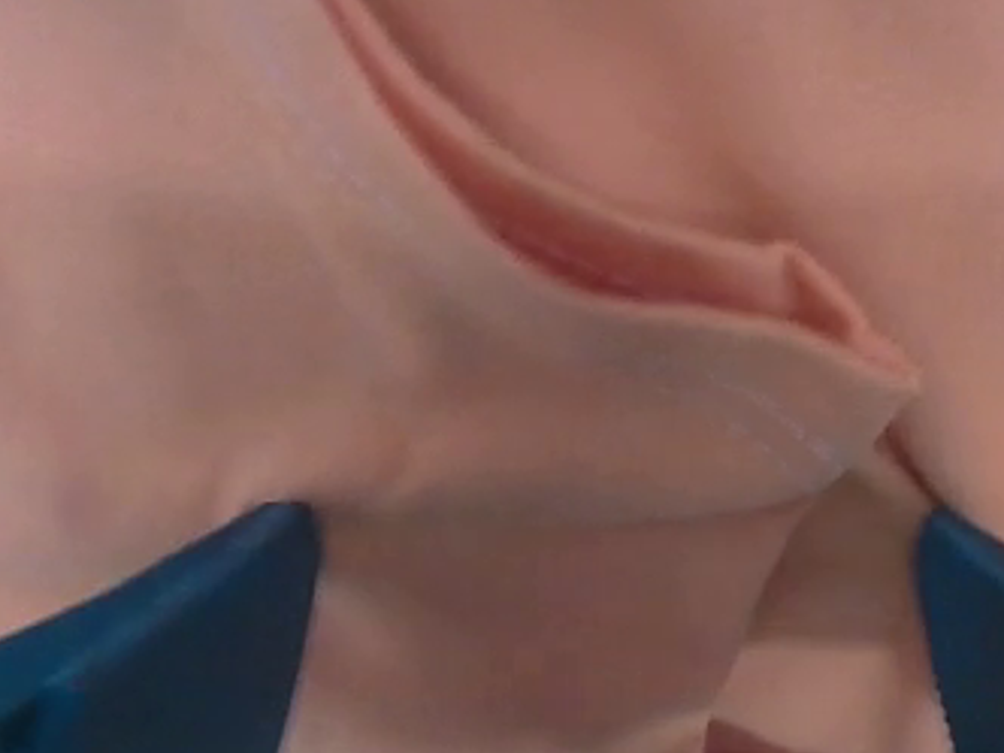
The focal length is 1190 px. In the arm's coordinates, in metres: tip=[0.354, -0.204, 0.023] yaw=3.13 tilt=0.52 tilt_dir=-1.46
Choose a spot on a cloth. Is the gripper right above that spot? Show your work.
Cloth: at (618, 128)
Where the gripper would land: (606, 538)
Error right in the picture ≈ 0.000 m
Error up in the picture ≈ 0.050 m
Picture right, in the arm's axes = (cos(yaw), sin(yaw)) = (cos(3.13), sin(3.13)) = (-1.000, 0.012)
Picture up, in the arm's axes = (-sin(yaw), cos(yaw)) = (-0.012, -1.000)
Move = error right × picture right + error up × picture up = 0.000 × (-1.000, 0.012) + 0.050 × (-0.012, -1.000) = (-0.001, -0.050) m
Goal = tip + move = (0.354, -0.204) + (-0.001, -0.050) = (0.353, -0.254) m
Distance to move = √((-0.001)² + (-0.050)²) = 0.050 m
Lined up (within 0.02 m)? 0.050 ≥ 0.02, so no
